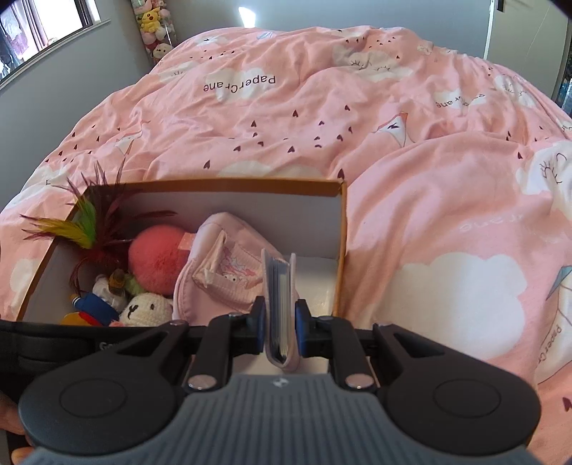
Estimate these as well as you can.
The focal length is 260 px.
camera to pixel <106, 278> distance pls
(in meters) 0.250 m
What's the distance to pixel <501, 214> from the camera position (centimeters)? 20.9 cm
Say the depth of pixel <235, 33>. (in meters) 0.905 m
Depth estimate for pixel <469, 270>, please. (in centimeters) 16.9 cm
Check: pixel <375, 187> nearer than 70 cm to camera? yep
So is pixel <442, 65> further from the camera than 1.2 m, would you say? nope
